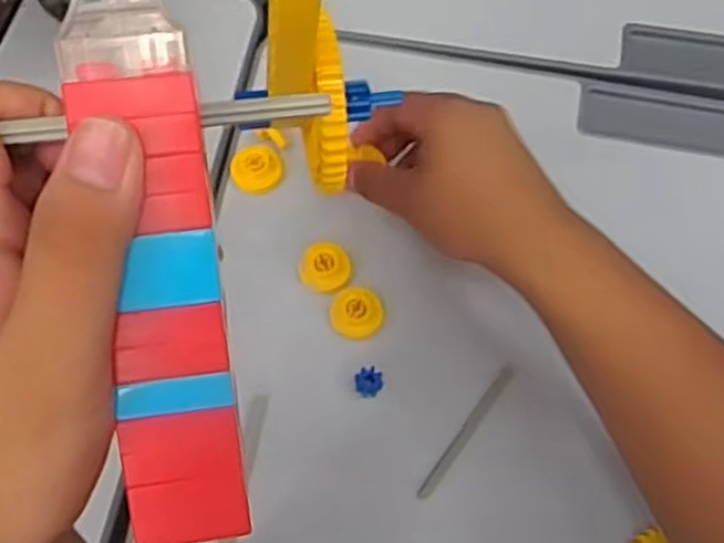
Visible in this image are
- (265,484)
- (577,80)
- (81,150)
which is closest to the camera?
(81,150)

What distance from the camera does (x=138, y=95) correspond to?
203 millimetres

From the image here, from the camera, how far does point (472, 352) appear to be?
501mm

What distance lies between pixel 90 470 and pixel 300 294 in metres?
0.30

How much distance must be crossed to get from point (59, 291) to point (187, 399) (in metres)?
0.05

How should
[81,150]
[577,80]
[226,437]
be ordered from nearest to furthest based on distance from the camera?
1. [81,150]
2. [226,437]
3. [577,80]

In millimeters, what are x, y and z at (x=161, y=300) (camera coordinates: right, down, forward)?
(-52, 7, 209)

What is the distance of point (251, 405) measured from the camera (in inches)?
18.97

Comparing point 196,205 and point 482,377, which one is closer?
point 196,205

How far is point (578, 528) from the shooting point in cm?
45.7

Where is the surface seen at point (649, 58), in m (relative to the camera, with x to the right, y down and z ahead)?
(0.204, -0.151, 0.589)

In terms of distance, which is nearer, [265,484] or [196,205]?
[196,205]

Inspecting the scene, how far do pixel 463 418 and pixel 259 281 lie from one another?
0.15 metres

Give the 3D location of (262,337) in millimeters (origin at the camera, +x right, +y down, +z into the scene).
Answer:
(-60, 40, 493)

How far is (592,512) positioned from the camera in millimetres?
459

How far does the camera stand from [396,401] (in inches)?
19.15

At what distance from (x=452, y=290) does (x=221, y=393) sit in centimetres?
31.6

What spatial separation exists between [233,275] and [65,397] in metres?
0.32

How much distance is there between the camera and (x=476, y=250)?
1.337ft

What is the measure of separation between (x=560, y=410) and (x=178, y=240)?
33.6cm

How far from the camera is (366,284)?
510 mm

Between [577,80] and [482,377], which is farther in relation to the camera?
[577,80]

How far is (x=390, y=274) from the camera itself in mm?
514
